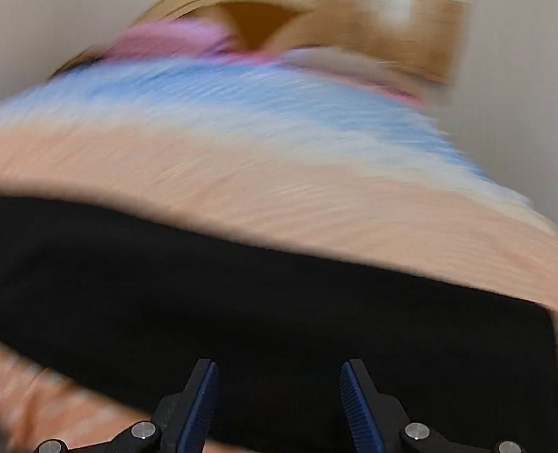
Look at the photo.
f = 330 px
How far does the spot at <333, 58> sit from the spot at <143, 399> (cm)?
161.1
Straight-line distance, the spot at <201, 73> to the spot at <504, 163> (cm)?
174.0
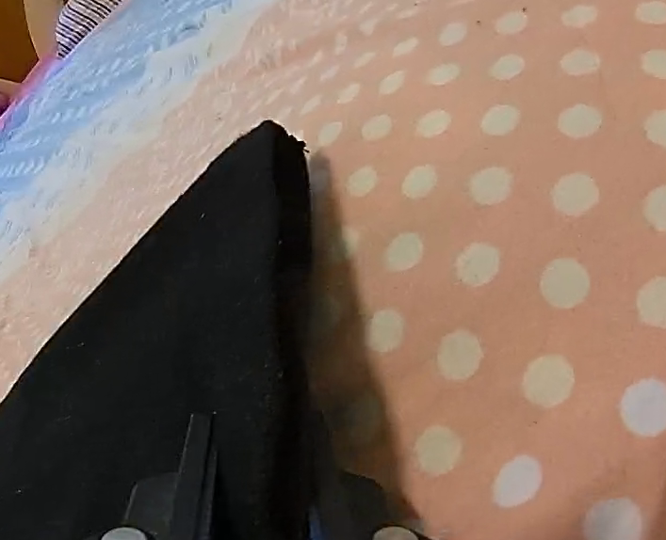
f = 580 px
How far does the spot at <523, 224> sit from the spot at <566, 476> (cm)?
5.2
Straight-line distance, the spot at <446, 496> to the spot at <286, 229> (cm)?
8.1
